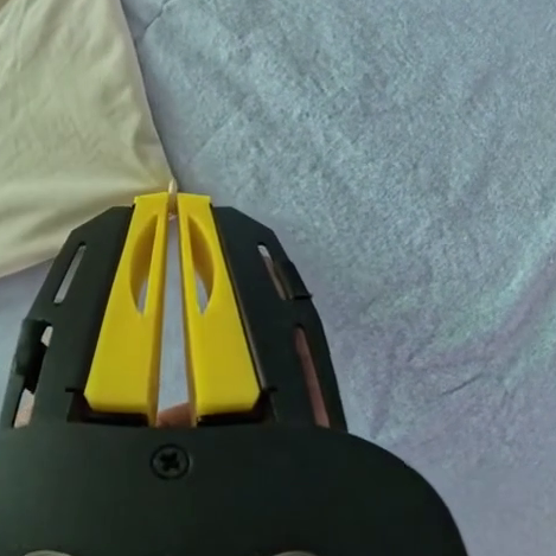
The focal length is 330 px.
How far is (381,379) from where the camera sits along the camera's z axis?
16.0 cm

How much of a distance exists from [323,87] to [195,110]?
0.232ft

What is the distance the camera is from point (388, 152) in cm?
15.3

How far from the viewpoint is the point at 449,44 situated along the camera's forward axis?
14.5 centimetres

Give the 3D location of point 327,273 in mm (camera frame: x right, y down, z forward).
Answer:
(24, -2, 160)

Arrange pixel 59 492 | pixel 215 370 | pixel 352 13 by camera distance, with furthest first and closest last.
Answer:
pixel 352 13, pixel 215 370, pixel 59 492

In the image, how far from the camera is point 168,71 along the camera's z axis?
0.160 metres

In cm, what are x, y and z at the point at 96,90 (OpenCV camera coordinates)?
(-10.7, -11.4, 15.8)

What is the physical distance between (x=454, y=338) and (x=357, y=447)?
0.390ft

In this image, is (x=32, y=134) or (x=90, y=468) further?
(x=32, y=134)

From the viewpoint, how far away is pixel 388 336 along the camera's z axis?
0.519ft

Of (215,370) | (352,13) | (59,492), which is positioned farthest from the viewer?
(352,13)

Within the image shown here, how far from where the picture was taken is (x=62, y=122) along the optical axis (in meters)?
0.162

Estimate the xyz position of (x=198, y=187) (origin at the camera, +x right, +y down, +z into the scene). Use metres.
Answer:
(-0.041, -0.047, 0.164)

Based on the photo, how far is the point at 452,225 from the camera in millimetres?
152

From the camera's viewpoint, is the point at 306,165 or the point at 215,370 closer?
the point at 215,370

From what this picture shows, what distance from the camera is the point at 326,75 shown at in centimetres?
15.3

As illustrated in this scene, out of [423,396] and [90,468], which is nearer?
[90,468]

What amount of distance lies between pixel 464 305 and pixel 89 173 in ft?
0.695

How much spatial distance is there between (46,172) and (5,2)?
213 millimetres

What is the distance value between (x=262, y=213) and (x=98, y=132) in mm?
109

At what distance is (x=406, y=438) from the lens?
6.28 inches

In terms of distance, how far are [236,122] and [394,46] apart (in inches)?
3.84
